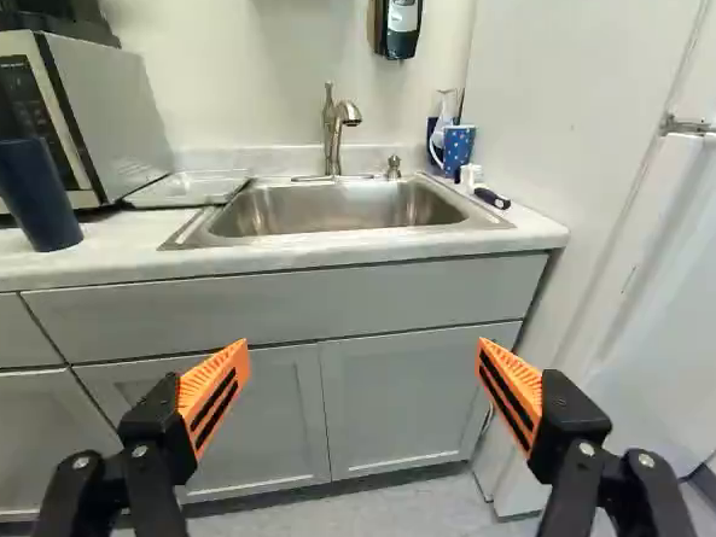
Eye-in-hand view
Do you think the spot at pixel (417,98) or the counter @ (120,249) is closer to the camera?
counter @ (120,249)
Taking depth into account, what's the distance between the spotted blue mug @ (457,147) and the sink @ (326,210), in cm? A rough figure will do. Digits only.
43
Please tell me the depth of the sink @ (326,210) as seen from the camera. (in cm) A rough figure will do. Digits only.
91
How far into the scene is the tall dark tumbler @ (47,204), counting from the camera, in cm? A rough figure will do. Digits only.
45
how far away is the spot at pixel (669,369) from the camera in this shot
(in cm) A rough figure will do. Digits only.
45
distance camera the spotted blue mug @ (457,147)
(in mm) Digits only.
852
